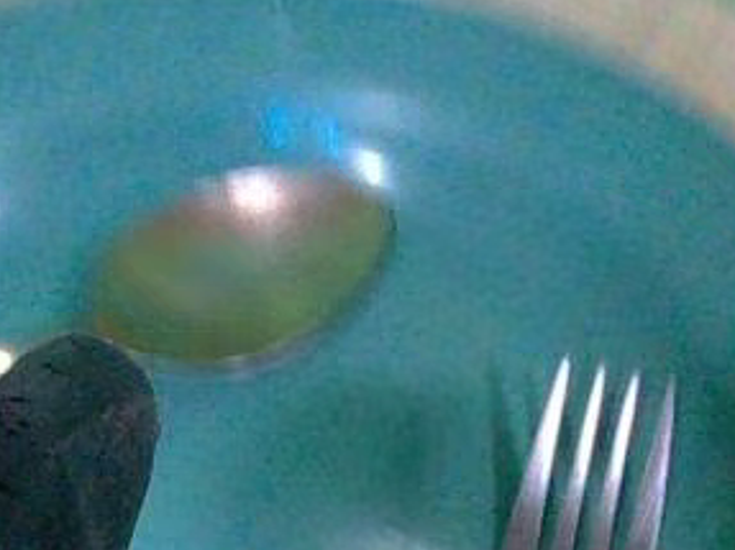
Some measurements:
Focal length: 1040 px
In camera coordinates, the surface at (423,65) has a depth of 19.4cm.
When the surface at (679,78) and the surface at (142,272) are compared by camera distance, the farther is the surface at (679,78).
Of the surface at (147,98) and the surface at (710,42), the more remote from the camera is the surface at (710,42).
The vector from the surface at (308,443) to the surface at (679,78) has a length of 13.3cm.
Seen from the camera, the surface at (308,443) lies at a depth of 16.1cm.
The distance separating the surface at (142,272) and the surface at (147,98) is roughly 3.4cm.
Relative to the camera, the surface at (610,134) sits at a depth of 18.3cm.
